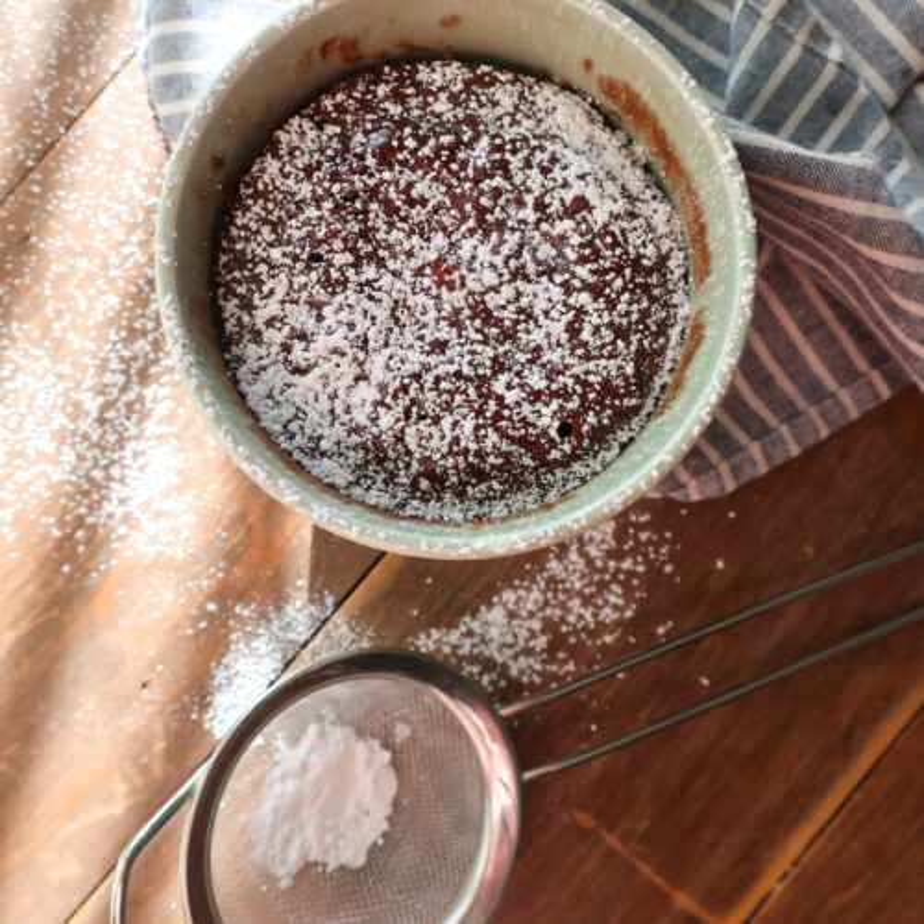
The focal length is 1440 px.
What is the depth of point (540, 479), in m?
0.249
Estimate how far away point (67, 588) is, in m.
0.303
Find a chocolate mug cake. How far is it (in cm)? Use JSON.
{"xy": [451, 289], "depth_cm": 24.8}
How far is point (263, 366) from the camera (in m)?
0.249
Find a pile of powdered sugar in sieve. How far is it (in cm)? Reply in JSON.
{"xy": [322, 802], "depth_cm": 30.2}
